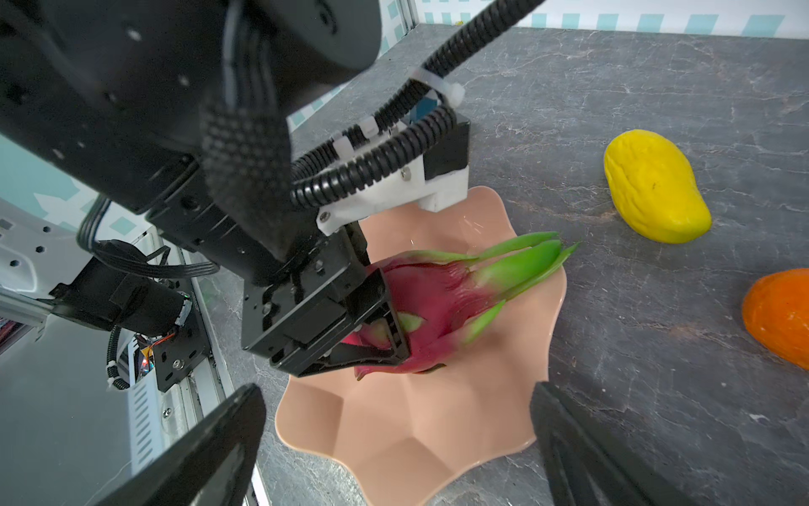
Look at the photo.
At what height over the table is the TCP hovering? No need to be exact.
Approx. 7in
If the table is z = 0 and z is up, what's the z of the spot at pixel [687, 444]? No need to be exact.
Approx. 0in
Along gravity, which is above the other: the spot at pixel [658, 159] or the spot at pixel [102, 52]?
The spot at pixel [102, 52]
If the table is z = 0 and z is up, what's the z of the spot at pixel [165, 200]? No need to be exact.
Approx. 9in
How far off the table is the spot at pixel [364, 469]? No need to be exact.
Approx. 2in
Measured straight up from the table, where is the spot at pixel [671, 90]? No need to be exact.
Approx. 0in
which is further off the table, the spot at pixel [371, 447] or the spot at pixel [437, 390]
The spot at pixel [371, 447]
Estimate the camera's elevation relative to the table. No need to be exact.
Approx. 11in
